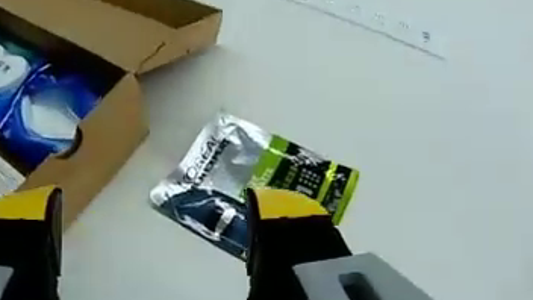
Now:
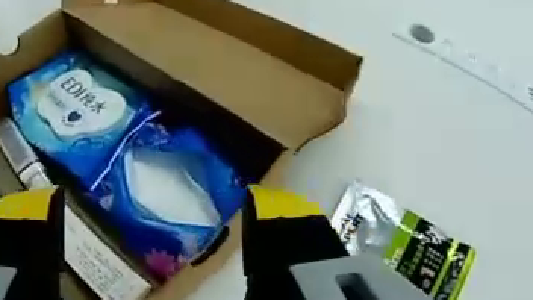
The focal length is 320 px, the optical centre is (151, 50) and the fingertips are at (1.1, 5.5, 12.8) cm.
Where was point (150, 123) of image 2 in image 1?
[43, 75]
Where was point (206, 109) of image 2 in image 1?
[82, 57]
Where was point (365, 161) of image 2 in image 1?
[229, 94]
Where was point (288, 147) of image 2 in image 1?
[130, 71]
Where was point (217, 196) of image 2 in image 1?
[85, 117]
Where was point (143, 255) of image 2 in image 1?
[27, 162]
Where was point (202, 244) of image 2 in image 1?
[67, 148]
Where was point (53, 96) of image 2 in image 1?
out of view
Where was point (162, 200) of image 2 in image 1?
[46, 125]
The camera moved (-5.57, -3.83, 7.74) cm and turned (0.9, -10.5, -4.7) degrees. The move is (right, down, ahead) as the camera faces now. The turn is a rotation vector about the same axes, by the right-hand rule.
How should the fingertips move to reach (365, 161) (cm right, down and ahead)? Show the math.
Same point in image 1: (229, 94)
Lens distortion: too large to triangulate
Depth by eye ≈ 23.1 cm
Right of the camera ≈ 19.6 cm
Down from the camera ≈ 10.1 cm
Offset = (right, down, depth) - fingertips = (19.6, 10.1, 23.1) - (1.1, 5.5, 12.8) = (18.5, 4.6, 10.3) cm
Between the fingers? no
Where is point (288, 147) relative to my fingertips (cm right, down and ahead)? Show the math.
Same point in image 1: (130, 71)
Lens distortion: too large to triangulate
Depth by eye ≈ 17.4 cm
Right of the camera ≈ 8.3 cm
Down from the camera ≈ 5.9 cm
Offset = (right, down, depth) - fingertips = (8.3, 5.9, 17.4) - (1.1, 5.5, 12.8) = (7.2, 0.4, 4.6) cm
Between the fingers? no
